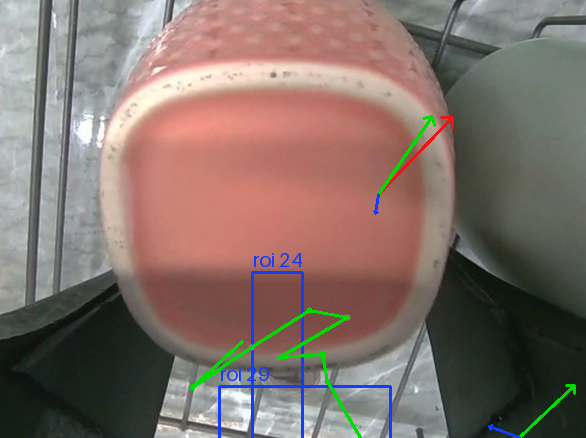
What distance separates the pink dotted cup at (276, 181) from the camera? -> 6.9 centimetres
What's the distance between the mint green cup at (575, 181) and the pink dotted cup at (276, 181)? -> 6.3 centimetres
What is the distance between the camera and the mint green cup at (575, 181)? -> 9.0 centimetres
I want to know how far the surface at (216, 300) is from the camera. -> 7.9 centimetres
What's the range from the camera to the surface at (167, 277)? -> 7.7 centimetres
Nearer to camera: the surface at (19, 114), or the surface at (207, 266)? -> the surface at (207, 266)
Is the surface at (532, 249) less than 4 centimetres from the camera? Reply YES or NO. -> NO
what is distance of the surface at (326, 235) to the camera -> 7.2 centimetres
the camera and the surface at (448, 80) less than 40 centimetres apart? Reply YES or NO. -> YES
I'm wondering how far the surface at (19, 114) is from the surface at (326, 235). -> 17.4 centimetres
